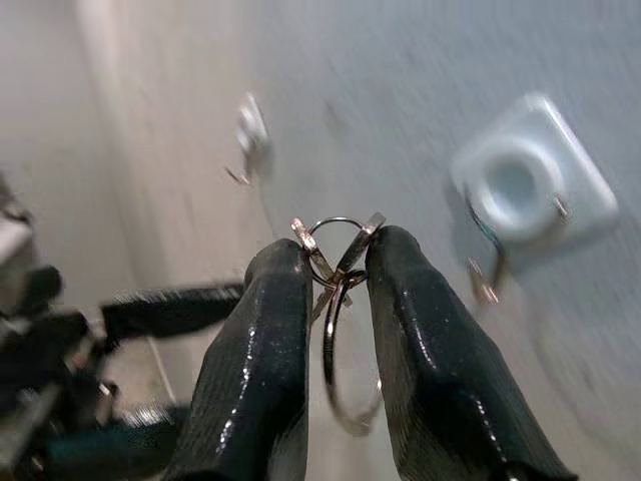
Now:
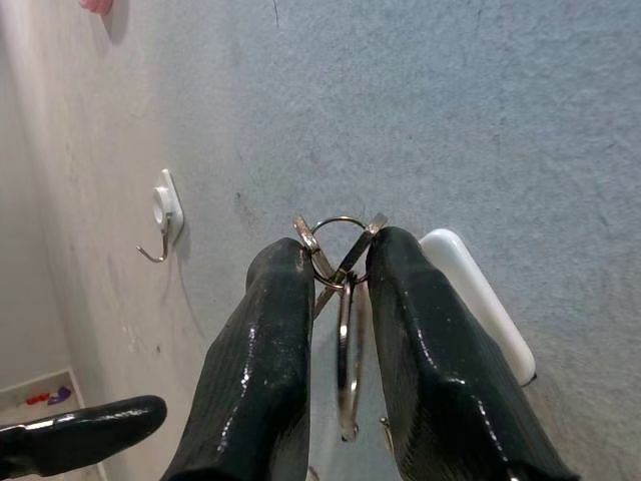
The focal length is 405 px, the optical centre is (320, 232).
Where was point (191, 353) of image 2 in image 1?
hidden
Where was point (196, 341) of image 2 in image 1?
hidden
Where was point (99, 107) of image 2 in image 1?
[177, 46]
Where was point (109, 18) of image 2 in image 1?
out of view
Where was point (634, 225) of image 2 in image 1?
out of view
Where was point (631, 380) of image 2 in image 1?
out of view
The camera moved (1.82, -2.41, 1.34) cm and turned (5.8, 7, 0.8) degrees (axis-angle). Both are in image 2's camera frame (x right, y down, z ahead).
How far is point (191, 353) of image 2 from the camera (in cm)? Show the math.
In image 1: hidden, so can't triangulate
Depth ≈ 28.8 cm
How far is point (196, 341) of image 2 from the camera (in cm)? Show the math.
In image 1: hidden, so can't triangulate
Depth ≈ 27.4 cm
